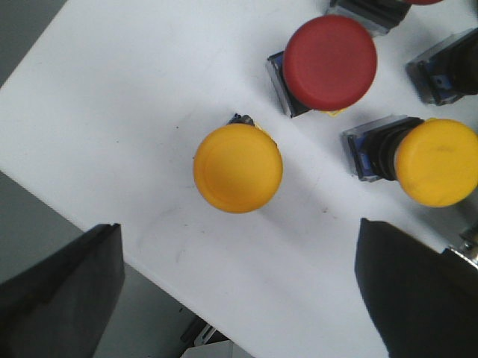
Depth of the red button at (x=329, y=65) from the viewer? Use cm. About 14.8 cm.
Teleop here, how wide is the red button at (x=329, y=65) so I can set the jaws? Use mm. About 38 mm.
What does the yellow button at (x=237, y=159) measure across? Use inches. About 1.5 in.
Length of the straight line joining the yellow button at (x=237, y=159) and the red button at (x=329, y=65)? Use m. About 0.053 m.
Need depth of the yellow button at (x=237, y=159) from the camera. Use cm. About 15.2 cm.
